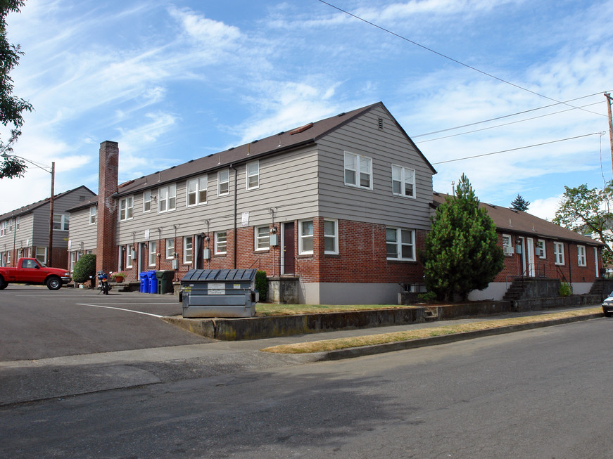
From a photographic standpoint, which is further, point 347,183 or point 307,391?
point 347,183

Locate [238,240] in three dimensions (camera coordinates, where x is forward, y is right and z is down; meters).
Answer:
(23.95, -3.00, 0.50)

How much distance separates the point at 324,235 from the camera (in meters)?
20.8

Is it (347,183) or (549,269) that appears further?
(549,269)

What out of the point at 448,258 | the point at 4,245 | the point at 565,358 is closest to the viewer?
the point at 565,358

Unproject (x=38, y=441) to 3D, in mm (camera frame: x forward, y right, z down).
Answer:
(5595, -2786, 2200)

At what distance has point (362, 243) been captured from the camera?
2206 centimetres

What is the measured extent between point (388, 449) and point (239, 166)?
66.8ft

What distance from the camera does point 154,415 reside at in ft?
21.7

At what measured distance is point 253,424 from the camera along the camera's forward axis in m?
6.04

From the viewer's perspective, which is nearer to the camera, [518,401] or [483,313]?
[518,401]

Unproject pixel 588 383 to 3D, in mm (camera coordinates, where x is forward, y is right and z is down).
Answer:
(8193, 4198, 2298)

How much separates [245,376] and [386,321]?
29.9 ft

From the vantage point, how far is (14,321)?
1326 cm

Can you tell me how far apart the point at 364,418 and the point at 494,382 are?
308 cm

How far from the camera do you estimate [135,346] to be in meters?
11.9

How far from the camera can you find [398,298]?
22.4 meters

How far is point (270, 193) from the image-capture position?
2269 centimetres

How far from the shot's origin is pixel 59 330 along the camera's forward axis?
1256 centimetres

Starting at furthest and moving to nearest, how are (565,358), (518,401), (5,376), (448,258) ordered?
(448,258), (565,358), (5,376), (518,401)

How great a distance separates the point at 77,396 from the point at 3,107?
5.19 m

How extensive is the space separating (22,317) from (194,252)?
12.6m

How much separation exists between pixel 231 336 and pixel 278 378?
4490 millimetres
